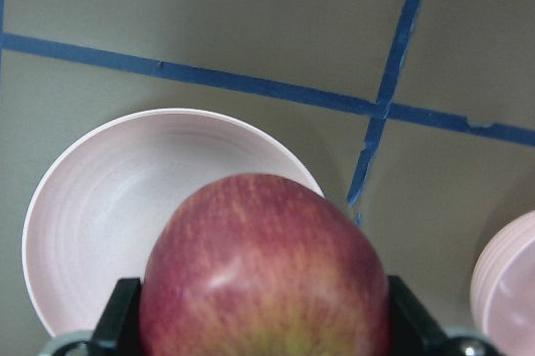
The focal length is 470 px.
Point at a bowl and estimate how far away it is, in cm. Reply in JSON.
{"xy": [105, 201], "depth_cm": 30.3}
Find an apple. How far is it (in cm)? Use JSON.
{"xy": [265, 302], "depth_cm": 10.8}
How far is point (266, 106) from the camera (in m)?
0.29
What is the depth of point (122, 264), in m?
0.32
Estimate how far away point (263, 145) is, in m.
0.27
